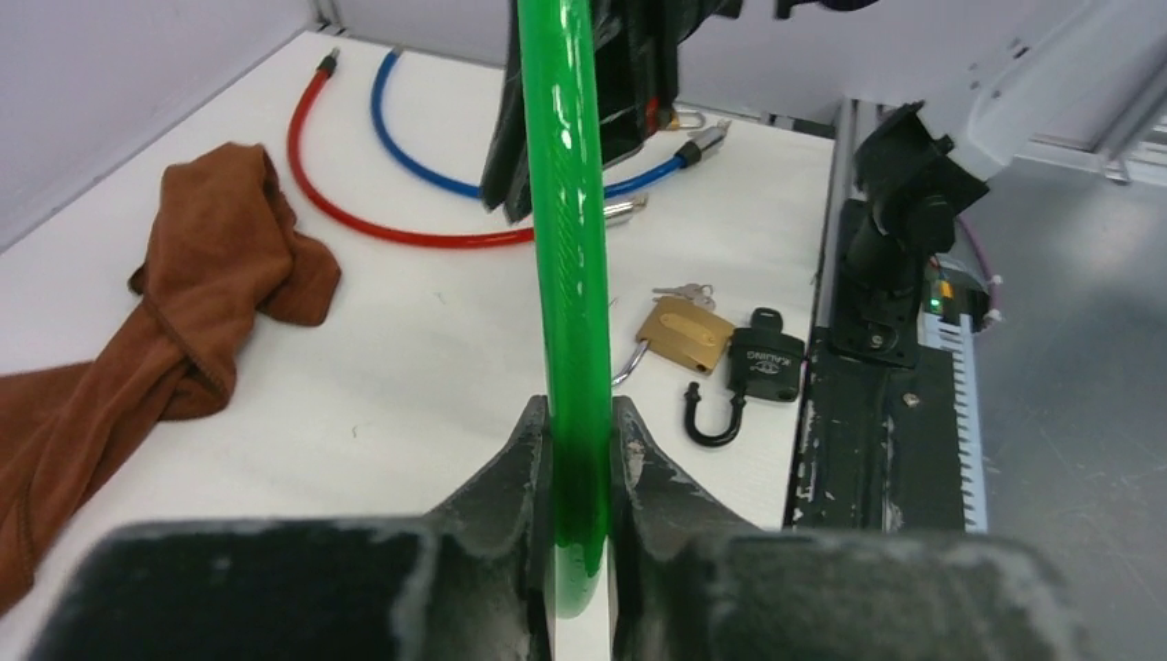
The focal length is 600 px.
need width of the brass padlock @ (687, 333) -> About 6.5cm
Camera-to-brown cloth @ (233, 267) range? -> About 49.7cm
